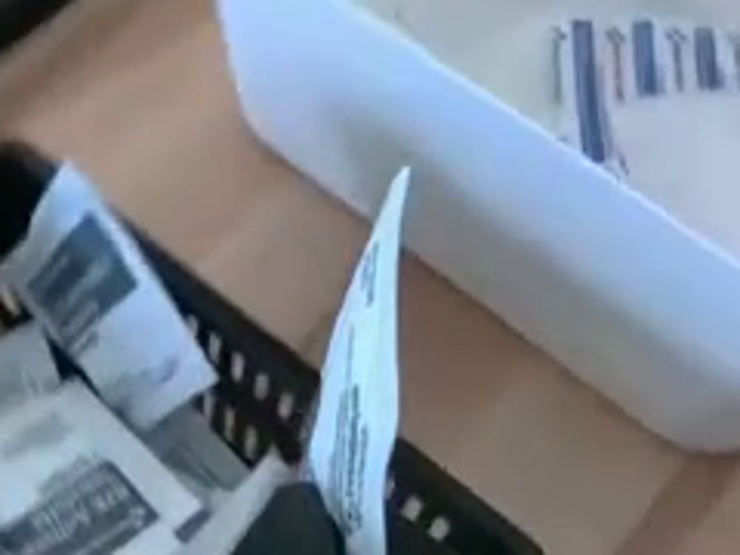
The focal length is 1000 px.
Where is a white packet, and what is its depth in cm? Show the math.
Pixel: (78, 275)
Edges: (34, 217), (181, 403)
Span in pixels = sqrt((181 - 34)^2 + (403 - 217)^2) = 237 px
Physical span ≈ 5.5 cm
Distance from the camera = focal length * physical span / span in pixels = 1000 * 5.5 / 237 = 23.2 cm
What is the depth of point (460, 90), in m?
0.201
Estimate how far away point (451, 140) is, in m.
0.218
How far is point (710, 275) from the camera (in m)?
0.188
